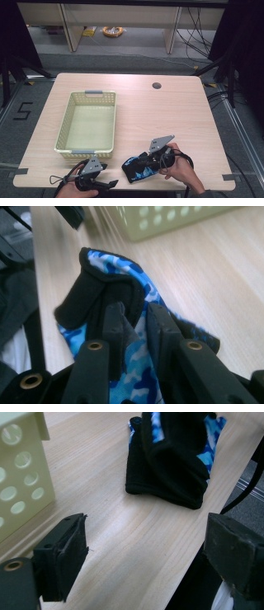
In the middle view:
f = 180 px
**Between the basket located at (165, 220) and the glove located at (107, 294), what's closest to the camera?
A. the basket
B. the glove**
B. the glove

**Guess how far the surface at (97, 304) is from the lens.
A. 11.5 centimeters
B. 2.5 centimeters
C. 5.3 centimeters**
A. 11.5 centimeters

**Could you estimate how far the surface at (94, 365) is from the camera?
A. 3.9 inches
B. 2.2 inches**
B. 2.2 inches

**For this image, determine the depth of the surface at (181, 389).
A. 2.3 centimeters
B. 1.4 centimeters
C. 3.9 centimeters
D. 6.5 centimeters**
D. 6.5 centimeters

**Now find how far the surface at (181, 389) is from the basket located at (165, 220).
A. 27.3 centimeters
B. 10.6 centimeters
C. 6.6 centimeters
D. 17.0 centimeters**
D. 17.0 centimeters

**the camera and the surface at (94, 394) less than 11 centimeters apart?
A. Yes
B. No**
A. Yes

